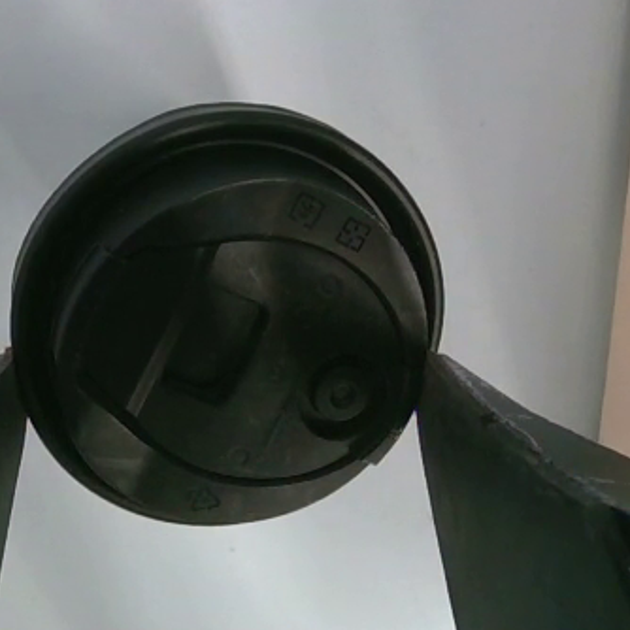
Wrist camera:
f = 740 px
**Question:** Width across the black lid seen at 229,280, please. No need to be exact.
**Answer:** approx. 9 centimeters

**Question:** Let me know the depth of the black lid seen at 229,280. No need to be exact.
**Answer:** approx. 13 centimeters

